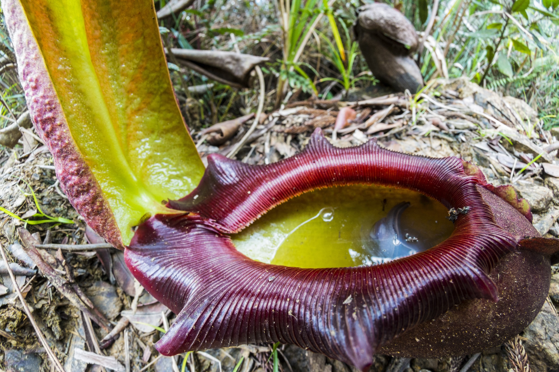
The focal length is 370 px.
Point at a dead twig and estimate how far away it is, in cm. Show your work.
Position in the image: (58, 279)
Endpoints: (18, 230), (107, 332)
Apparent size = sqrt((107 - 18)**2 + (332 - 230)**2) = 135 px
Actual size ~ 8.6 cm
Depth = focal length * actual size / apparent size = 370 * 8.6 / 135 = 23.6 cm
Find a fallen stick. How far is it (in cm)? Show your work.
Position in the image: (75, 247)
Endpoints: (35, 246), (112, 246)
Apparent size = 112 - 35 = 77 px
Actual size ~ 5.2 cm
Depth = focal length * actual size / apparent size = 370 * 5.2 / 77 = 25.0 cm
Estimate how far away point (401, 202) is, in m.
0.248
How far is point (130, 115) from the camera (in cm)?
23.6
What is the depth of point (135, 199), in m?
0.234
